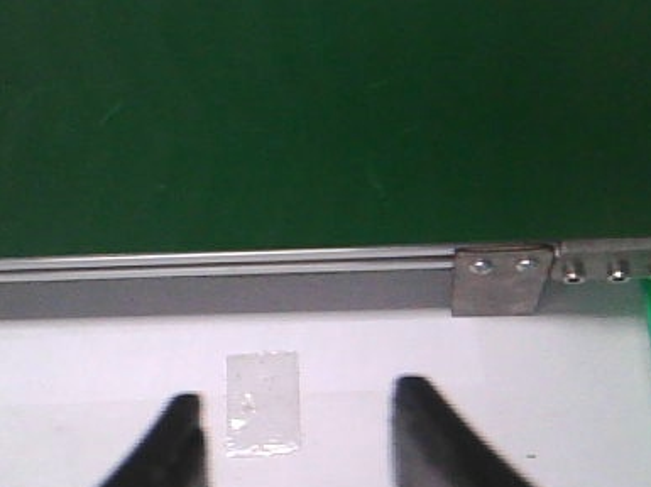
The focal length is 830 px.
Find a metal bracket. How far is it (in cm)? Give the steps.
Pixel: (501, 279)
Opposite edges: (454, 280), (547, 280)
Span in the image = 547 - 454 = 93 px
Actual span ≈ 3.4 cm
Depth = focal length × actual span / span in the image = 830 × 3.4 / 93 = 30.3 cm
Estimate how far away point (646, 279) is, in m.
0.318
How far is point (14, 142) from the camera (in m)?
0.332
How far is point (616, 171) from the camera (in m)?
0.295
